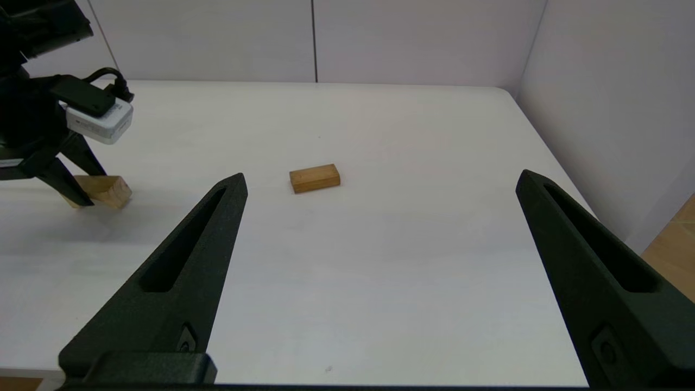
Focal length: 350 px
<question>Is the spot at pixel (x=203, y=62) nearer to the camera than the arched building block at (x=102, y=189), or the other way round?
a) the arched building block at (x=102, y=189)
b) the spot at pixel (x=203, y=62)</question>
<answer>a</answer>
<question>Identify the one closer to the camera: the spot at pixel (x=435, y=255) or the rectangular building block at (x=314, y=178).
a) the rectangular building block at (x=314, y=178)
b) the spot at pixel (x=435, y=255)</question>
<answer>b</answer>
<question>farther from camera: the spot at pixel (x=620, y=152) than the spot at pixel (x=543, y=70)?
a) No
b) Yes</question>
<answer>a</answer>
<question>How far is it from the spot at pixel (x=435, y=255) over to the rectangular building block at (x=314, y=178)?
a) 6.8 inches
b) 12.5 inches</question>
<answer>a</answer>
